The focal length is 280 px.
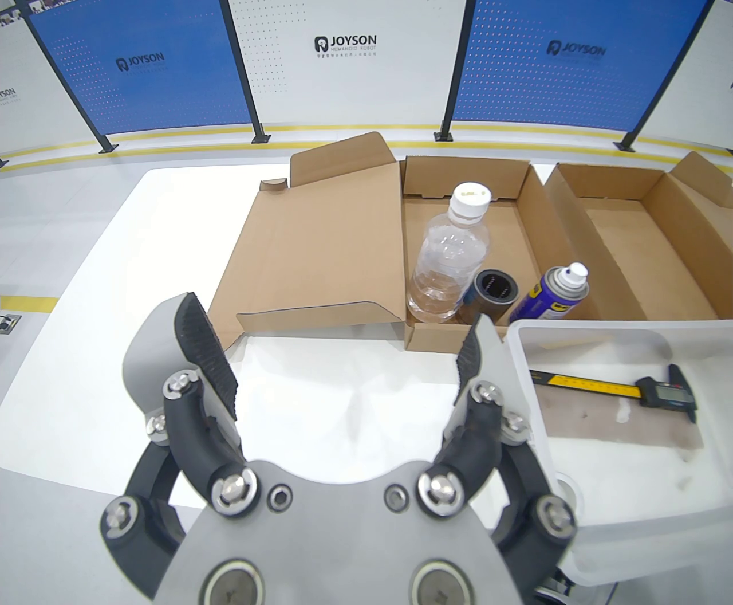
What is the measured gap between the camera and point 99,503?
0.887ft

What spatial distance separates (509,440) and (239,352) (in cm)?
33.6

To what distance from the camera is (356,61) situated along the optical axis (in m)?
1.766

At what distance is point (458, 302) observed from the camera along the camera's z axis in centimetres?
32.4

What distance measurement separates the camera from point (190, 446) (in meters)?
0.070

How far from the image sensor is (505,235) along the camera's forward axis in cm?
44.1

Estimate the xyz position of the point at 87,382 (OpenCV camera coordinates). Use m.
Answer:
(-0.345, 0.102, 0.344)

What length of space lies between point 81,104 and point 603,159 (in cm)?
421.0

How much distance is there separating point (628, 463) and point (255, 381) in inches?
16.79

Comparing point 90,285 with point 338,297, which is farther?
point 90,285

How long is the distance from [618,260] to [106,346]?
777 mm

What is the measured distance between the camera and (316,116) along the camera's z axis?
6.890ft

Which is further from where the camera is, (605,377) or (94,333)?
(94,333)

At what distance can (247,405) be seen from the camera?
321mm

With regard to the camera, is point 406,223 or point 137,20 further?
point 137,20

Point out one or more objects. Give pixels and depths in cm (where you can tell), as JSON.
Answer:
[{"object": "clear ribbed bottle", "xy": [449, 258]}, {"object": "blue spray can", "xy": [552, 294], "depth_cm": 27.8}, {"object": "short black cylinder", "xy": [495, 289], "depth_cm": 32.9}]

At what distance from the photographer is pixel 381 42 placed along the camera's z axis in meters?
1.664

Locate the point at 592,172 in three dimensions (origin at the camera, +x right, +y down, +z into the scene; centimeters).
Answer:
(42.3, -22.9, 44.3)
